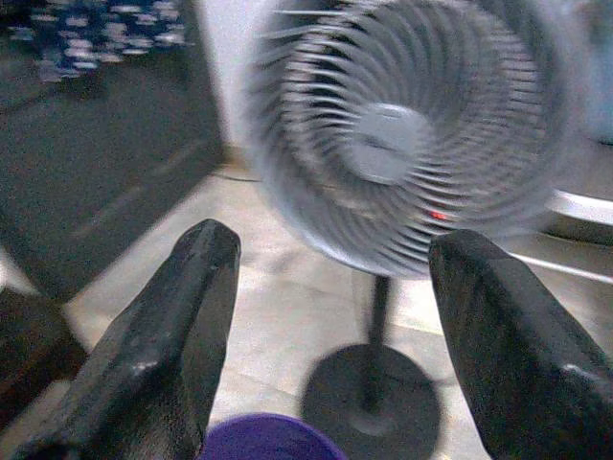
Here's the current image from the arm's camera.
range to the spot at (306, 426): 20 in
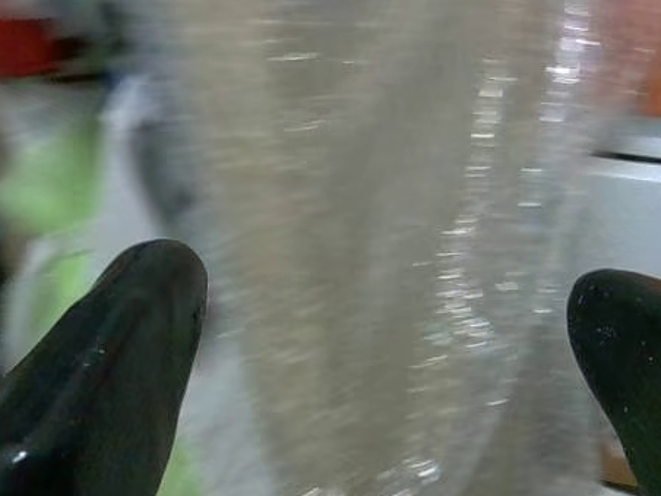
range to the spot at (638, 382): 3 in
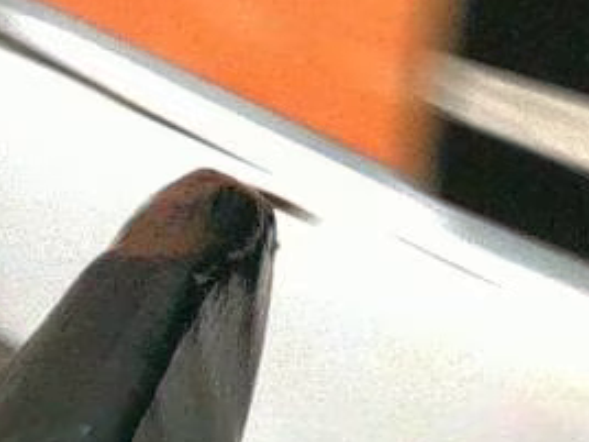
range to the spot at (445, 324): 11 in
